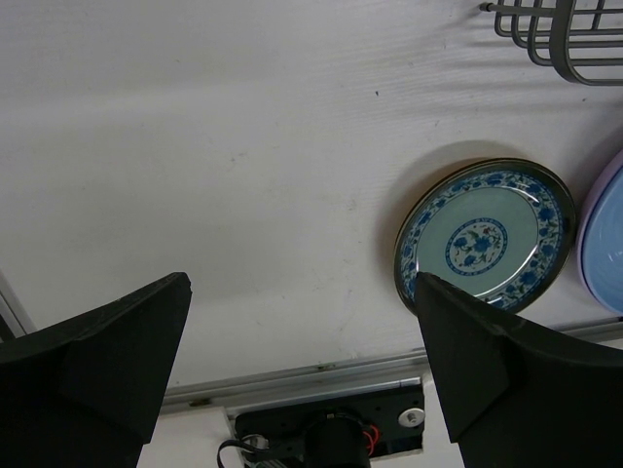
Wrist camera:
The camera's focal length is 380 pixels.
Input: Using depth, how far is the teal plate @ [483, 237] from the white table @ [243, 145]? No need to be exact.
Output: ~20 centimeters
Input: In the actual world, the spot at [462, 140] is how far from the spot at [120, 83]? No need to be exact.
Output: ~24 centimeters
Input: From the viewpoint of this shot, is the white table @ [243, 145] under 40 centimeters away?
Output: yes
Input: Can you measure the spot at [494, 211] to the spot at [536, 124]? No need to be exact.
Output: ~7 centimeters
